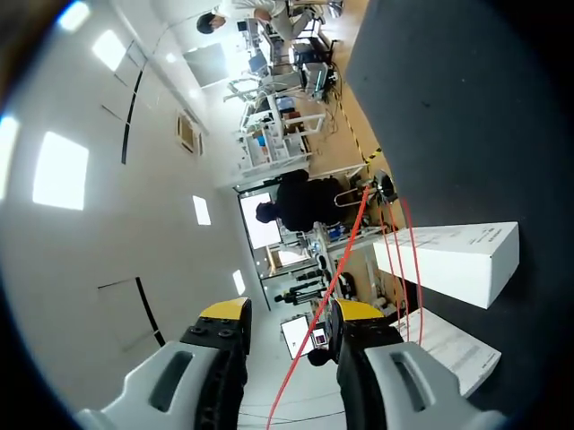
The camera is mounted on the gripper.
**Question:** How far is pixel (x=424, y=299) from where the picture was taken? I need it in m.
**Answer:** 0.348 metres

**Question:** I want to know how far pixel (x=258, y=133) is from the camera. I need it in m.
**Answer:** 4.418 metres

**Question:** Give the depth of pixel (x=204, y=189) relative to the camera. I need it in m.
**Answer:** 3.941 metres

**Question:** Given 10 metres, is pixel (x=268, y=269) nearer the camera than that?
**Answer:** yes

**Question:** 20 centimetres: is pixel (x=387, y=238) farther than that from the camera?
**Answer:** yes

